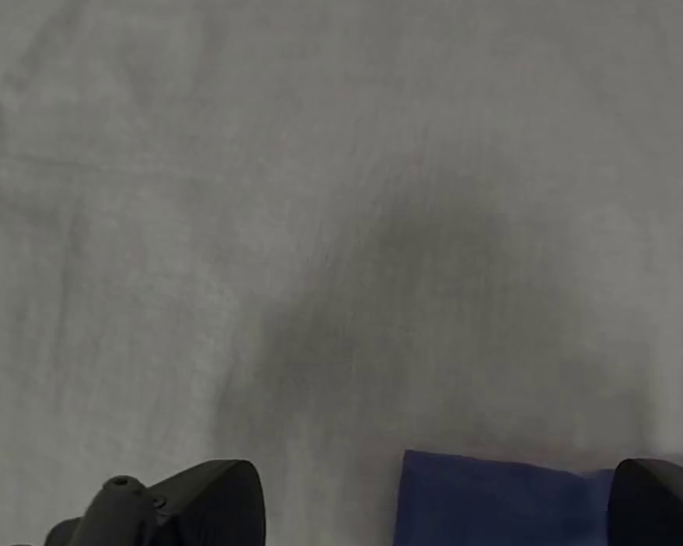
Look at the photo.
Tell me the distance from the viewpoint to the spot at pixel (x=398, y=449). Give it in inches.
4.8 in.
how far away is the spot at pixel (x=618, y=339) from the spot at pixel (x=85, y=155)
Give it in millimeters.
roughly 250 mm
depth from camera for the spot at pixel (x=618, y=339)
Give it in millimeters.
That's 123 mm.
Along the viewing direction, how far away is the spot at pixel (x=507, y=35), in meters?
Somewhere near 0.203 m.
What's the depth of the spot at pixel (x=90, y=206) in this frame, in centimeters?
18.5 cm, roughly.
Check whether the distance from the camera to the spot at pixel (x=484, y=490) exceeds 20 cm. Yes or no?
no
